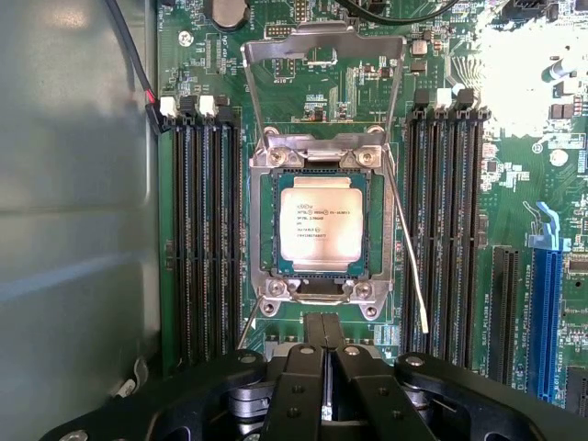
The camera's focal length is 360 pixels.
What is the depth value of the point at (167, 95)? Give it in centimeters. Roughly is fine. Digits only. 20
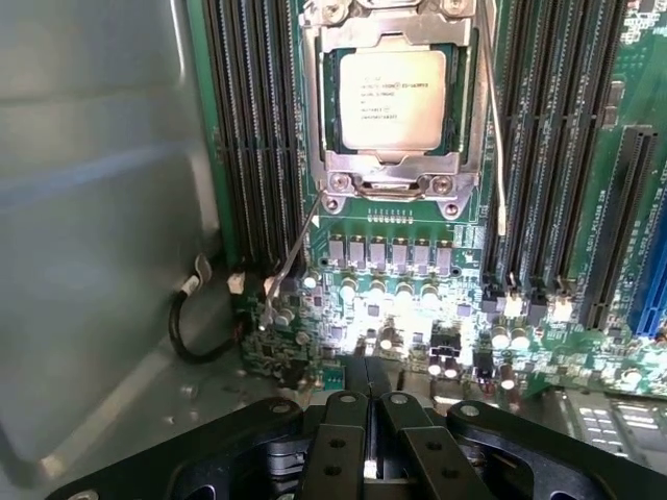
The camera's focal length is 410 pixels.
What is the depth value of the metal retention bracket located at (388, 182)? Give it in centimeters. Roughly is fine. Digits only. 19
